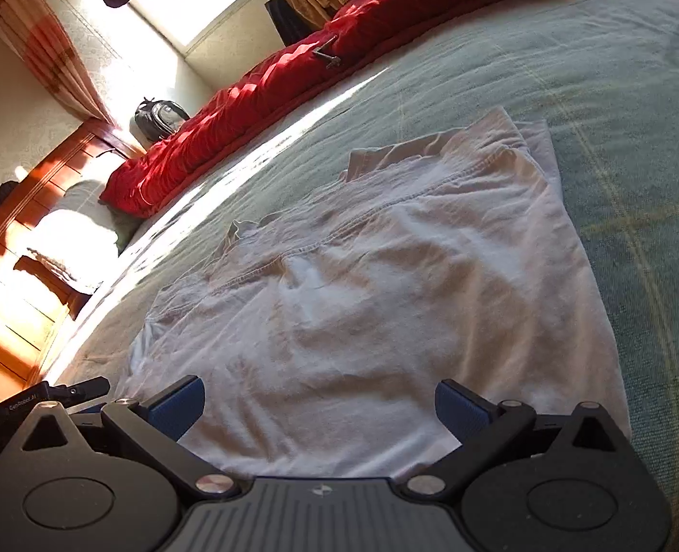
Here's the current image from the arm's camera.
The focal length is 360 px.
Work out whether pixel column 273, row 391 or pixel column 416, row 57 is the more distant one.
Answer:
pixel column 416, row 57
Is it more than 400 mm from the camera to the shirt at column 382, row 304?
Answer:
no
Going by depth from the camera, is pixel column 435, row 445 the nearer one relative to pixel column 401, row 305?
Answer:
yes
